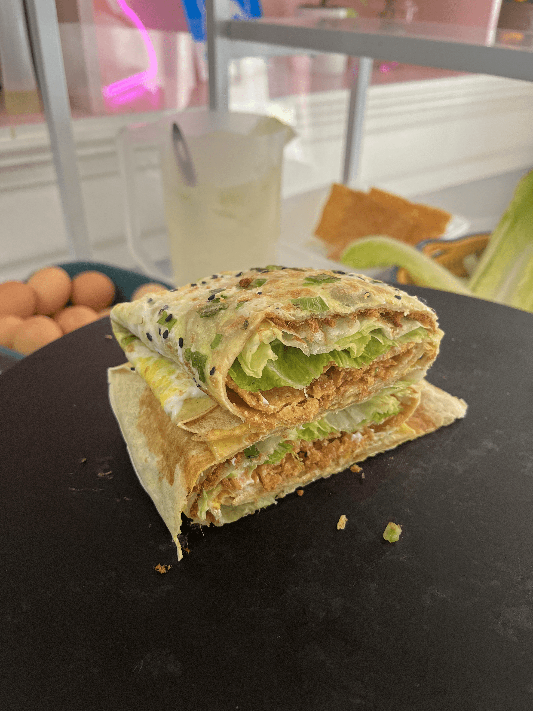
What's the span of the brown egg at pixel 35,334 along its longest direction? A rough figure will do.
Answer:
about 2 inches
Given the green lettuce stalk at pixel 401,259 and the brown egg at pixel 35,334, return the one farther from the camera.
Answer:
the green lettuce stalk
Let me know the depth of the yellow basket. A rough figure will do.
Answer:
about 39 inches
